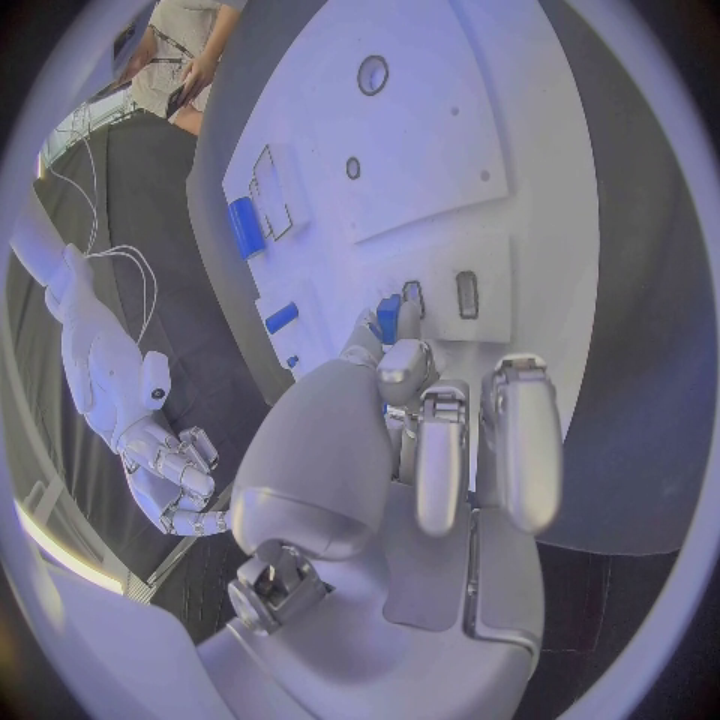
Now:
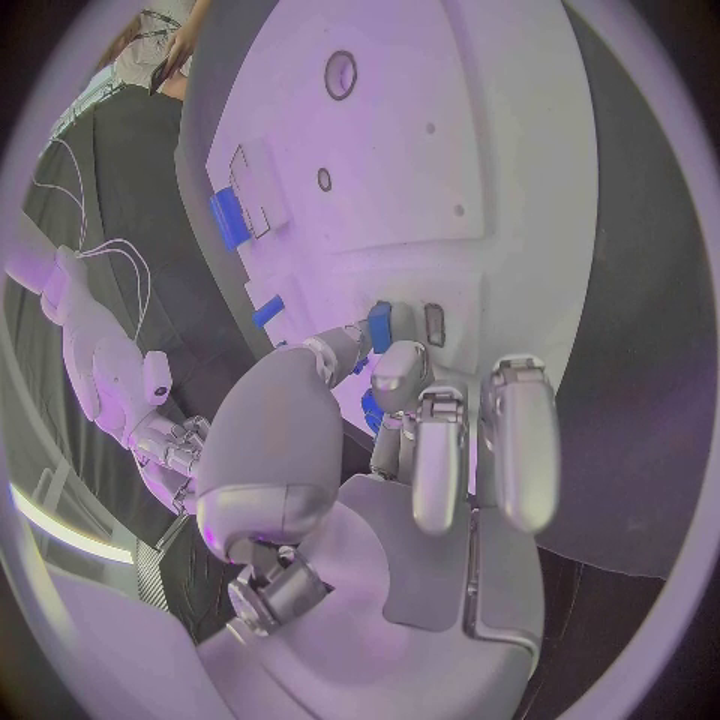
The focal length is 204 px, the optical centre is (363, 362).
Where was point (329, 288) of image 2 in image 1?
[350, 284]
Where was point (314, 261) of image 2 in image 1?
[334, 257]
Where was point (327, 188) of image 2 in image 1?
[356, 176]
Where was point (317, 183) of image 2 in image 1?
[345, 173]
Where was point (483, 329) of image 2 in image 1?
[514, 294]
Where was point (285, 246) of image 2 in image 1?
[303, 248]
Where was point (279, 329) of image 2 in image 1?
[290, 339]
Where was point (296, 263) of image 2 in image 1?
[314, 264]
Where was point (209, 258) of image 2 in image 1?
[216, 284]
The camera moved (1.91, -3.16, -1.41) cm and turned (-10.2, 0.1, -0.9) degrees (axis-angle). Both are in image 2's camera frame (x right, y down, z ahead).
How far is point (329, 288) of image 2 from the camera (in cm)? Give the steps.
In image 1: (350, 284)
Lens distortion: too large to triangulate
Depth by eye: about 17.1 cm
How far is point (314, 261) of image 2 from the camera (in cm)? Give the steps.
In image 1: (334, 257)
Lens distortion: too large to triangulate
Depth by eye: about 16.6 cm
